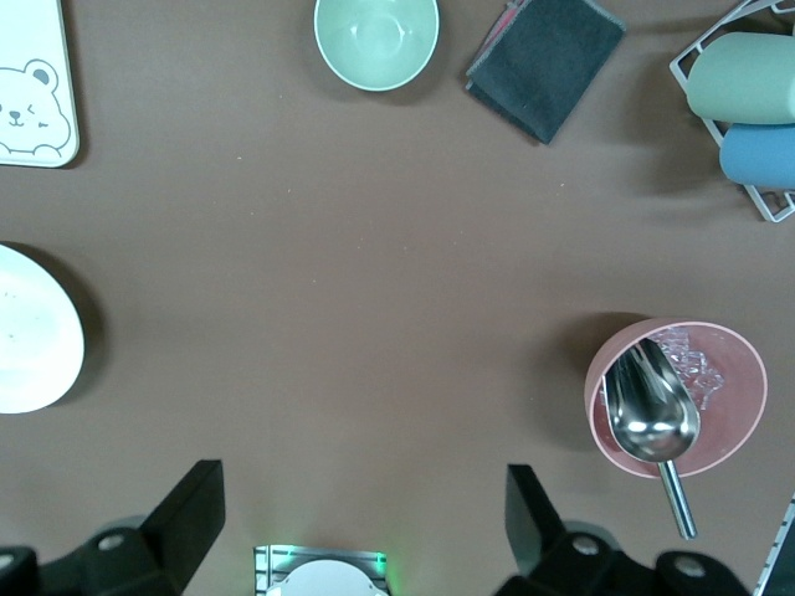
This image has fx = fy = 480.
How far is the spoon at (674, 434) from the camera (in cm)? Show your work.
Real size ≈ 8.1 cm
Opposite edges: (637, 457), (698, 420)
Apparent size = sqrt((698 - 637)^2 + (457 - 420)^2) = 71 px
Depth = focal length * real size / apparent size = 480 * 8.1 / 71 = 54.8 cm
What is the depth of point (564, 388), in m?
0.64
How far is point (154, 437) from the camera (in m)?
0.66
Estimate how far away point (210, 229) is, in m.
0.57
